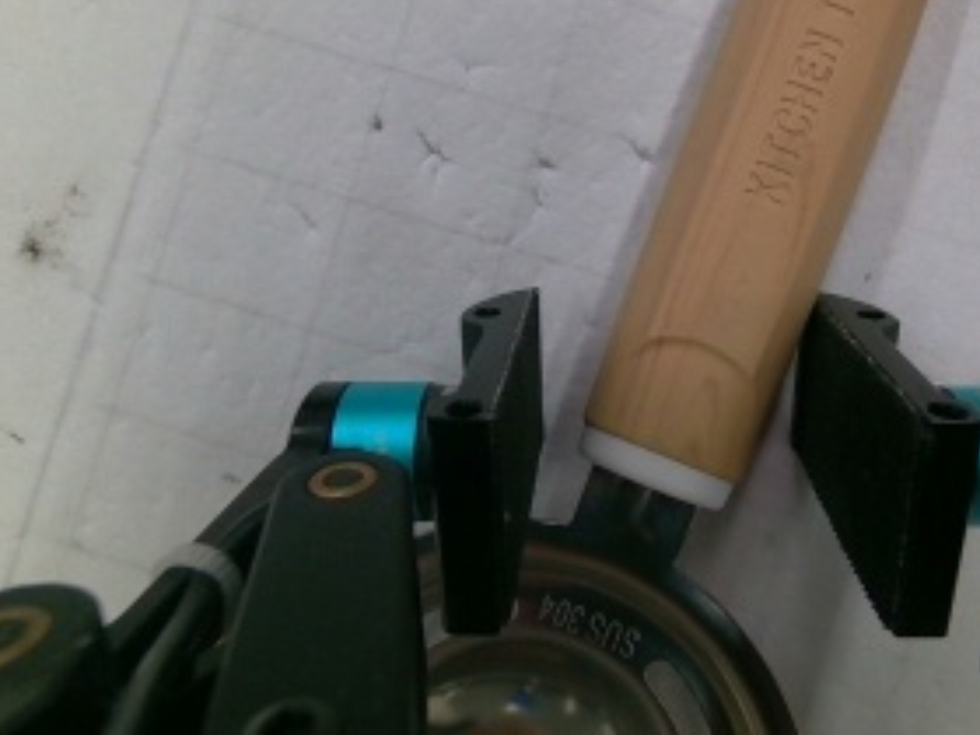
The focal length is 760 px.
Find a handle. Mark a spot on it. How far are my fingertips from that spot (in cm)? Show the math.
Where the fingertips would meet: pixel (663, 365), depth ≈ 11.4 cm
Handle: pixel (785, 124), depth ≈ 9.3 cm
Ahead = object depth - fingertip depth = 9.3 - 11.4 = -2.1 cm
Right of the fingertips ≈ 1.3 cm
Down from the fingertips ≈ -3.1 cm
Distance = √(ahead² + right² + down²) = √((-2.1)² + 1.3² + (-3.1)²) = 4.0 cm
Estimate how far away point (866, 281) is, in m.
0.111
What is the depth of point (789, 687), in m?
0.109
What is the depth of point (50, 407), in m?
0.109
